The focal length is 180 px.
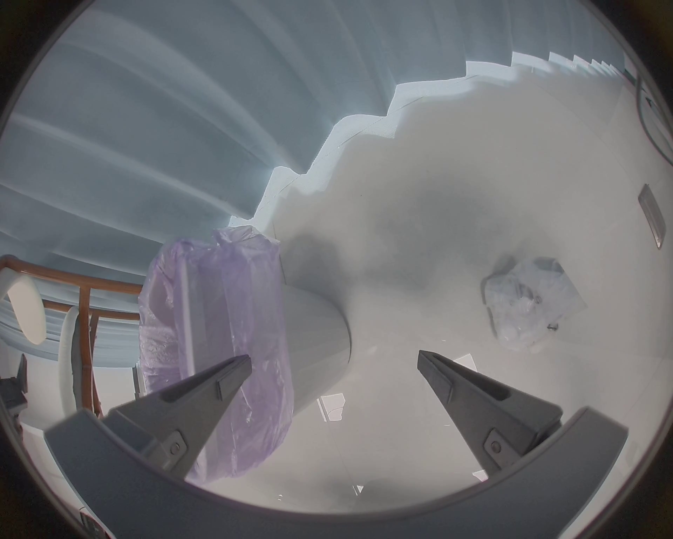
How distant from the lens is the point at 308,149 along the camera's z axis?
0.348 meters

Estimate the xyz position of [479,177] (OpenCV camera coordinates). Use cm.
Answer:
(23.7, -15.0, 22.9)

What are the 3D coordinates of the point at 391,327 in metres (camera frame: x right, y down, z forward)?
(0.084, 0.086, 0.258)

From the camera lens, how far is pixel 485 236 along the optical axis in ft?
0.703

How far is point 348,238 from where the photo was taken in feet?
1.074

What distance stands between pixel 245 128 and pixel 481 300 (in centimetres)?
47.2

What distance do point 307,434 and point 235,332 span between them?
1.146ft

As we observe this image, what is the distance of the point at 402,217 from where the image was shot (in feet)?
0.931

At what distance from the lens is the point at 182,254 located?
92 millimetres

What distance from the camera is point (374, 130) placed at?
355mm

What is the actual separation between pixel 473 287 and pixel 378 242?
0.161m

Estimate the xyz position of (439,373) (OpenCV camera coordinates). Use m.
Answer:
(0.050, 0.050, 0.072)

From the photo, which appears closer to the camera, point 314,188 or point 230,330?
point 230,330

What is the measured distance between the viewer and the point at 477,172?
231 millimetres

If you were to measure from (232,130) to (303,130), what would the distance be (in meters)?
0.154

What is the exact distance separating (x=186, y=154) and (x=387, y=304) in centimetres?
46.5

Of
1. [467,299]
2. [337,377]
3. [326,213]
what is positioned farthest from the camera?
[326,213]

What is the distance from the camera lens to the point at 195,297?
3.08 inches

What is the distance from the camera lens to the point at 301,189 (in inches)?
16.72

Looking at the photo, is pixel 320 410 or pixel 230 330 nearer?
pixel 230 330

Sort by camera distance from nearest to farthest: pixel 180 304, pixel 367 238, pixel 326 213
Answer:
pixel 180 304, pixel 367 238, pixel 326 213

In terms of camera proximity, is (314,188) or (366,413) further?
(314,188)

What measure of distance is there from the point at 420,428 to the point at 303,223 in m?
0.436
